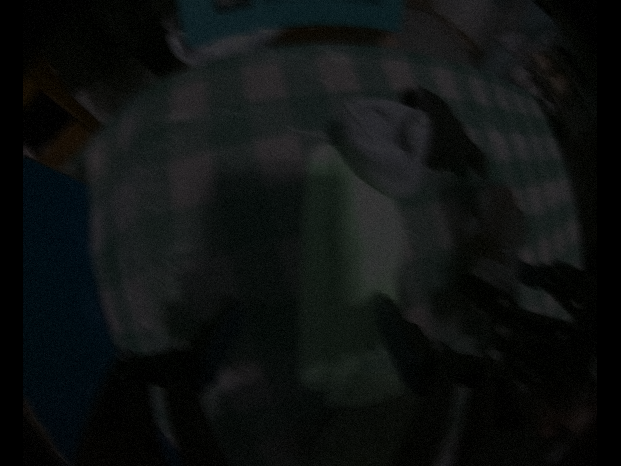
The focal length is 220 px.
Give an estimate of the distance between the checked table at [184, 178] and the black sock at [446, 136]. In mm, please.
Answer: Around 176 millimeters.
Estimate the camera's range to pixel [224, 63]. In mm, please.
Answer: Around 124 millimeters.
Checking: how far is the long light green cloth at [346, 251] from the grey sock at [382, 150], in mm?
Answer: Around 59 millimeters.
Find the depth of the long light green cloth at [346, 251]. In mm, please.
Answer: Around 125 millimeters.
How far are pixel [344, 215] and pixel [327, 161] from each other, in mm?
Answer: Around 40 millimeters.
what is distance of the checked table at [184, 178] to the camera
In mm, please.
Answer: Around 122 millimeters.
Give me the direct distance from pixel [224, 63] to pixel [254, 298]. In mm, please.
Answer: Around 182 millimeters.
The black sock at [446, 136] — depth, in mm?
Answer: Around 115 millimeters.
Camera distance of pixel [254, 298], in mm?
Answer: Around 125 millimeters.
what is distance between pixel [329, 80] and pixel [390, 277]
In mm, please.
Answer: Around 152 millimeters.
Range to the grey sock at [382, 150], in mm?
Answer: Around 104 millimeters.
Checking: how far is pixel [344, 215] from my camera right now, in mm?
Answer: Around 128 millimeters.
